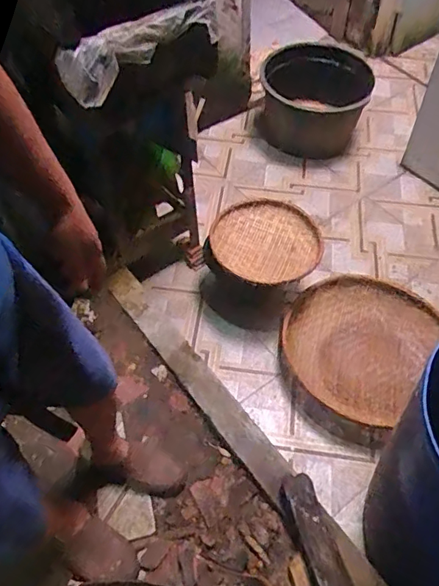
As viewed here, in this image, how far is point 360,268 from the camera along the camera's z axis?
1.906 m

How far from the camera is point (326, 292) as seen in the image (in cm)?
175.7

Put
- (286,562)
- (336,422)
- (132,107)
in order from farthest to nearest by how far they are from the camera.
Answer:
1. (336,422)
2. (132,107)
3. (286,562)

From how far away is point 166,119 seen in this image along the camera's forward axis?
138.0cm

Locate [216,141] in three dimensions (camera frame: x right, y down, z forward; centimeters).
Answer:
(-1.3, -68.7, 223.3)

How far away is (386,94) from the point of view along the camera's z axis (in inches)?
98.74

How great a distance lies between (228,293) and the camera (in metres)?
1.784

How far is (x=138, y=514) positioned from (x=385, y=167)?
178.0 cm

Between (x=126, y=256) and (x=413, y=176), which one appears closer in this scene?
(x=126, y=256)

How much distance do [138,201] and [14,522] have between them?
1.025 m

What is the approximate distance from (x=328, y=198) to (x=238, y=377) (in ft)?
2.931

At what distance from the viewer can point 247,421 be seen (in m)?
1.321

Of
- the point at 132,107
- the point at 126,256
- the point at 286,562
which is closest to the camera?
the point at 286,562

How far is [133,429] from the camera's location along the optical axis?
52.74 inches

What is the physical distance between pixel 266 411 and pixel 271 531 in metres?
0.407

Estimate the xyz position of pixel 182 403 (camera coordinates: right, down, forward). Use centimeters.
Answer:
(-10.5, 30.7, 136.9)

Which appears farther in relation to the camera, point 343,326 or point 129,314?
point 343,326

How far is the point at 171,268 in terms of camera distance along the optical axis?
180.8cm

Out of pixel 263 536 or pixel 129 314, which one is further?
pixel 129 314

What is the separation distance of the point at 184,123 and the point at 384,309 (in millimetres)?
915

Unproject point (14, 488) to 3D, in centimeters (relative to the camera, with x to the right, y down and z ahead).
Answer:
(-31.7, 30.1, 75.3)

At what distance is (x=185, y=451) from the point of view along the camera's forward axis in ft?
4.253

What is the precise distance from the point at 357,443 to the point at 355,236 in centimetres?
85.8
